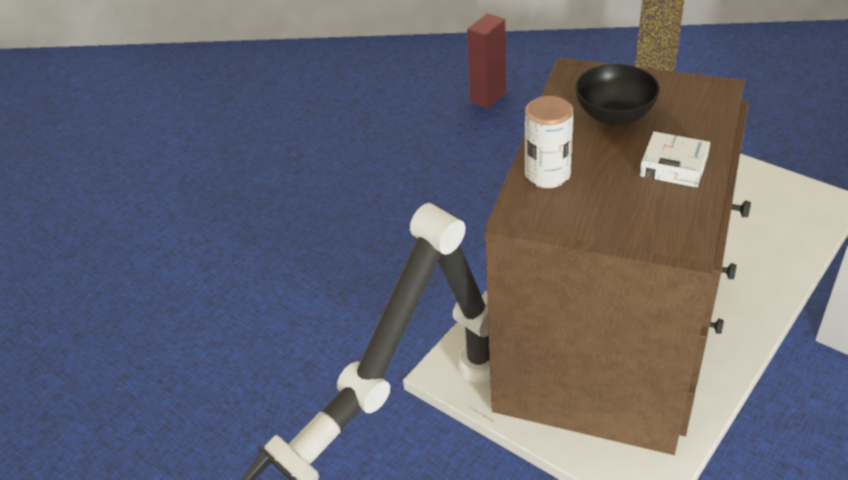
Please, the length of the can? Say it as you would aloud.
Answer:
Thirteen centimetres.
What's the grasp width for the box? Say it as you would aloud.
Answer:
Nine centimetres.
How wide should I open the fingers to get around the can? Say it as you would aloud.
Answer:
Six centimetres.
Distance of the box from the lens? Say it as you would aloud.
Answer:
One hundred thirty-three centimetres.
